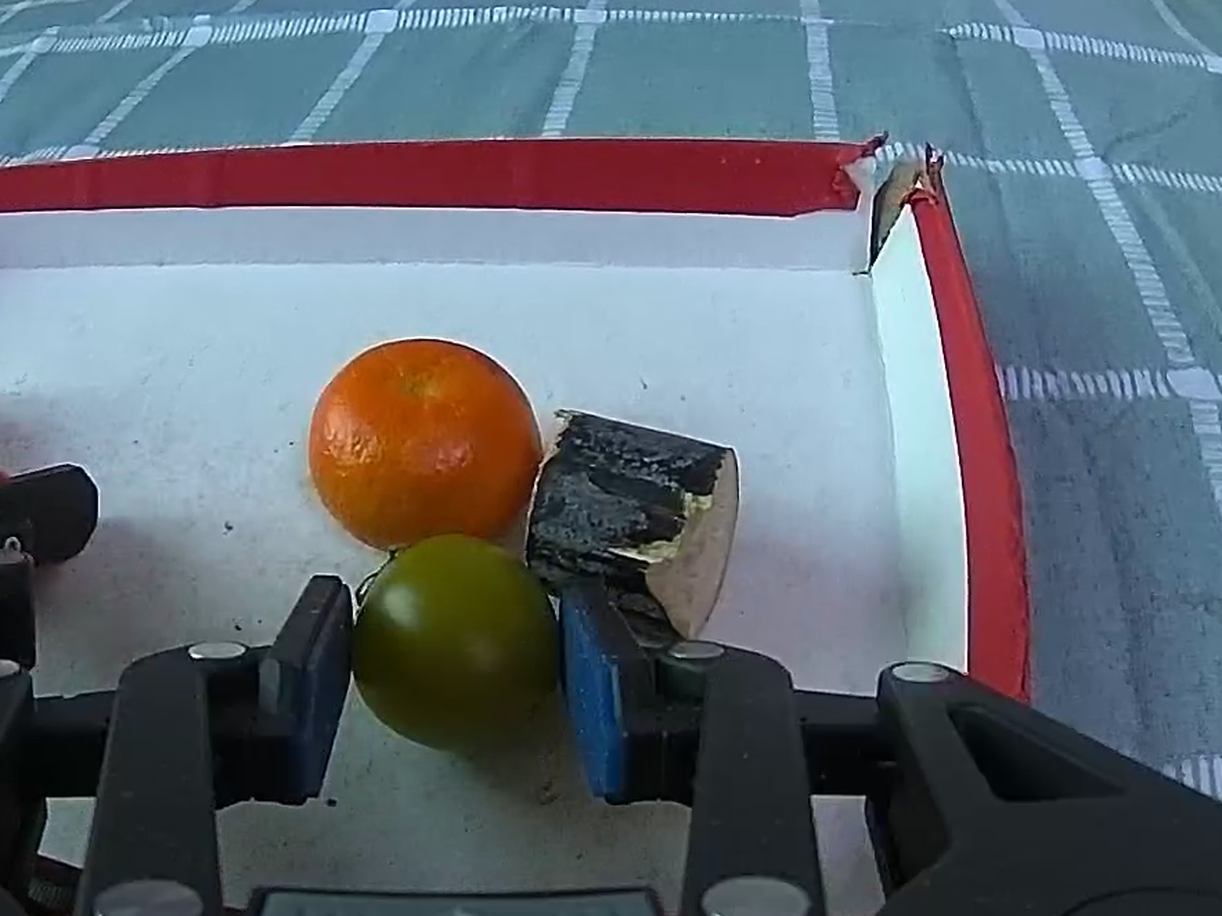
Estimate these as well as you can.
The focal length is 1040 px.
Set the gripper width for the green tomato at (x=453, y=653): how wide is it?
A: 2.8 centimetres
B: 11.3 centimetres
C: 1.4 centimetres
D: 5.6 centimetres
A
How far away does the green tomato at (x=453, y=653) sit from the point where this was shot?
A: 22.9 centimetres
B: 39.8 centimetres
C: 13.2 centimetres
C
